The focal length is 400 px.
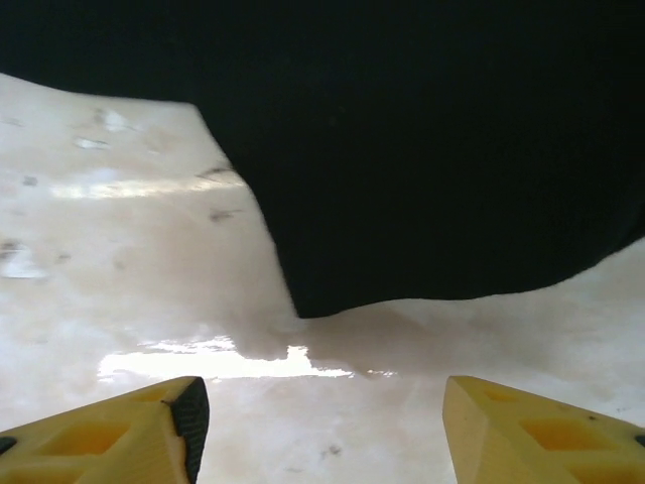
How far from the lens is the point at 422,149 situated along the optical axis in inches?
4.52

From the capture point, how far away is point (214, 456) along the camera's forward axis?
136 millimetres

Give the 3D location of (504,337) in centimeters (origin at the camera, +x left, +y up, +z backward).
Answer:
(-5.7, -2.9, -12.4)

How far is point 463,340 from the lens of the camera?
4.90 inches

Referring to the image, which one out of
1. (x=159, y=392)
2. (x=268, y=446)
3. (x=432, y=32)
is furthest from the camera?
(x=268, y=446)

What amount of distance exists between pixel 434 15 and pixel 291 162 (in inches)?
2.22

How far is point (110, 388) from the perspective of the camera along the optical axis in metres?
0.134

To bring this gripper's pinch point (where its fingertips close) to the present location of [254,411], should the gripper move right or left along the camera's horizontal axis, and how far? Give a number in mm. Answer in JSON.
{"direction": "left", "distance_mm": 23}

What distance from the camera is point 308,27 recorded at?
110 mm

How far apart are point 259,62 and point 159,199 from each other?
0.051 m

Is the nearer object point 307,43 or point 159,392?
point 159,392

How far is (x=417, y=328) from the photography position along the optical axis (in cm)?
12.5

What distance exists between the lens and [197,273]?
0.126 m

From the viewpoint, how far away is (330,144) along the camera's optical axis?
4.55 inches

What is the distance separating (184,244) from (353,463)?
92 mm

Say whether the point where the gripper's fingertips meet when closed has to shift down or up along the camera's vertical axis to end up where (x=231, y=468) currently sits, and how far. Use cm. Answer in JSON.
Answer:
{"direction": "down", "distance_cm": 4.2}

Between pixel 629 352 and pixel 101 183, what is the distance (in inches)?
6.83

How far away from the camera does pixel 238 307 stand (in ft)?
0.417

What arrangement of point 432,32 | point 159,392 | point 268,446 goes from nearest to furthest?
point 159,392, point 432,32, point 268,446

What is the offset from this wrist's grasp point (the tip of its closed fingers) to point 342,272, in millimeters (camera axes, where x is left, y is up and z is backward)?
(-5, 27, -29)

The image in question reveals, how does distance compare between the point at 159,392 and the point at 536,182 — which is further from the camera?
the point at 536,182

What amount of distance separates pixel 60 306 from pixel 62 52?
79 millimetres

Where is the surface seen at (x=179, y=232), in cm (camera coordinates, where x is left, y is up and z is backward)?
(4.5, 0.4, -12.5)

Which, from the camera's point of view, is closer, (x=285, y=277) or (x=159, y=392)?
(x=159, y=392)

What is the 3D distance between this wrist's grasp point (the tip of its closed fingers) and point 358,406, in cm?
4.2

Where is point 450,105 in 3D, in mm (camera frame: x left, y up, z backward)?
(-36, 40, -112)

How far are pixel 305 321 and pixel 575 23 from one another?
0.375ft
